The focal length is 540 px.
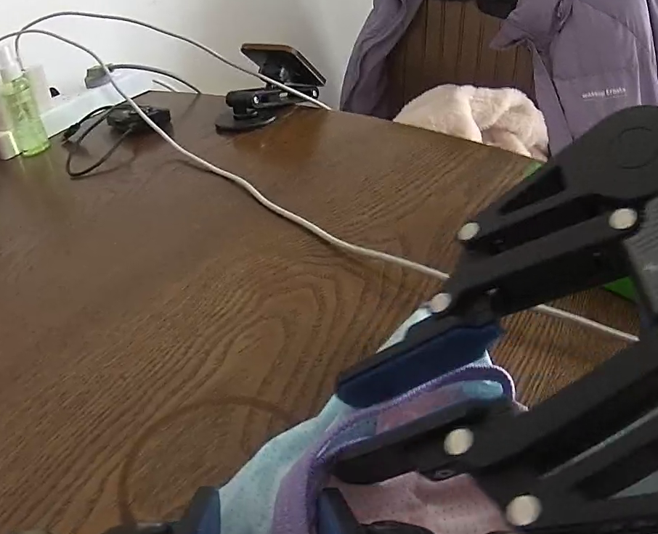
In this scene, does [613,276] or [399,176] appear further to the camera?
[399,176]

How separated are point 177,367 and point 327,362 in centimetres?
6.8

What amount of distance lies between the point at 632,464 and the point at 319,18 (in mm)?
1066

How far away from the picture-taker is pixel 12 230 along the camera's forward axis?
1.213ft

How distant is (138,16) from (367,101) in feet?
1.303

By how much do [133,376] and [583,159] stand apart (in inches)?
8.00

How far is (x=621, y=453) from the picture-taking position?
0.328ft

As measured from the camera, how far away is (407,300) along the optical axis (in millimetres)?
264

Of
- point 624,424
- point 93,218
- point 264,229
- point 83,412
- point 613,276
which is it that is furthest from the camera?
point 93,218

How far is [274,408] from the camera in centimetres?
21.1

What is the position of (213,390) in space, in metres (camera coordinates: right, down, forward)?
(-0.049, 0.052, 0.221)

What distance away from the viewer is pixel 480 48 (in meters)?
0.763

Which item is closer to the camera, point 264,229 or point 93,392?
point 93,392

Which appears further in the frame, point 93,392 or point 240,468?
point 93,392

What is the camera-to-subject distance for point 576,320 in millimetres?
240

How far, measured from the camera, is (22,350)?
0.252 meters

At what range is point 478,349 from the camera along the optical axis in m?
0.160

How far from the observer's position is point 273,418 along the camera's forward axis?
0.207 m

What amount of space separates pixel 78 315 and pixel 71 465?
4.06 inches

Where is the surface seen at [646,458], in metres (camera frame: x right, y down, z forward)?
(0.070, 0.037, 0.098)

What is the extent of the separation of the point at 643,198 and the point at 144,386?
20.7 cm

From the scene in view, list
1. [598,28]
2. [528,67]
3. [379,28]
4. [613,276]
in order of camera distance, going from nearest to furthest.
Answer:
[613,276] → [598,28] → [528,67] → [379,28]

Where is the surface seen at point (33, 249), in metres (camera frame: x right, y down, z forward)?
(-0.204, -0.019, 0.338)
